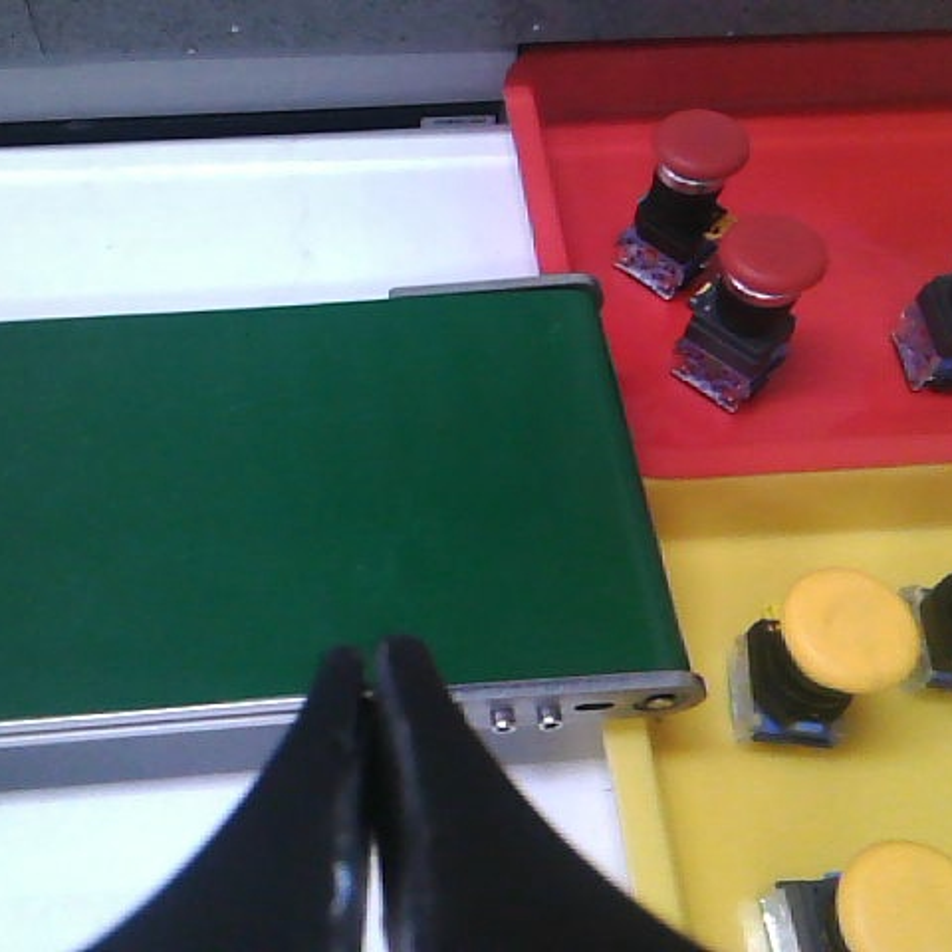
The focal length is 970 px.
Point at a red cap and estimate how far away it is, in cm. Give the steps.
Location: (701, 143)
Opposite edges: (655, 145), (748, 145)
Apparent span = 748 − 655 = 93 px
Physical span ≈ 3.6 cm
Distance from the camera = focal length × physical span / apparent span = 970 × 3.6 / 93 = 37.5 cm
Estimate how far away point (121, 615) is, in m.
0.297
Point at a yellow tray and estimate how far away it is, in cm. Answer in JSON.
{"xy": [722, 818], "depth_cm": 32.5}
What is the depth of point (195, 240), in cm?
47.3
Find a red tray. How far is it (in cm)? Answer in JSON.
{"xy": [877, 133], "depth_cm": 49.7}
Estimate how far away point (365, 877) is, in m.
0.076
